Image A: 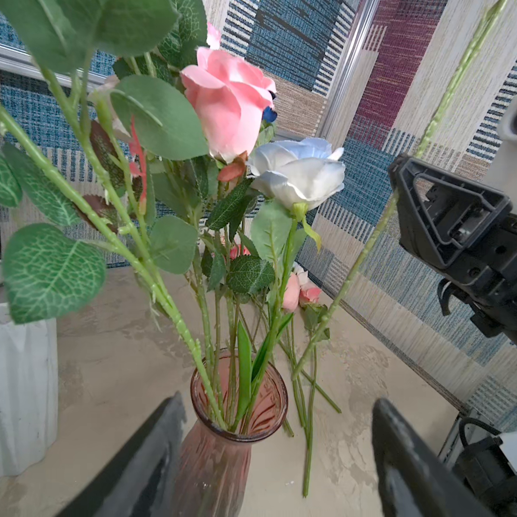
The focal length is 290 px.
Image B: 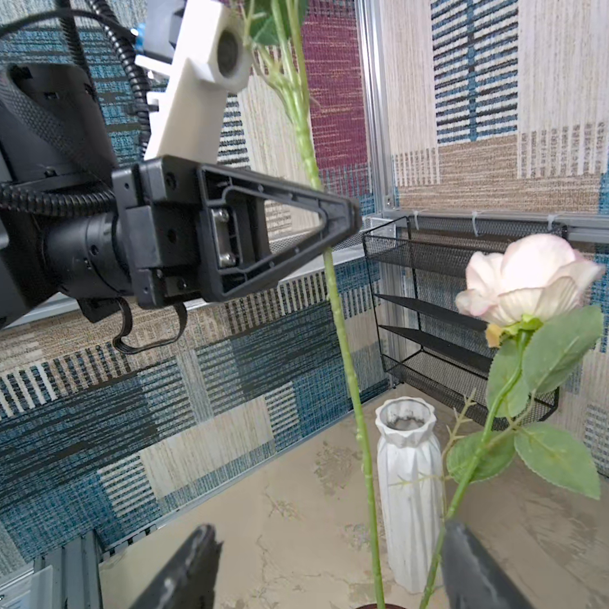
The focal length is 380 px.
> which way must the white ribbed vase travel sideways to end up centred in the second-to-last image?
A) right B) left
A
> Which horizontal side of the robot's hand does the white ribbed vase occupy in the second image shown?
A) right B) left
A
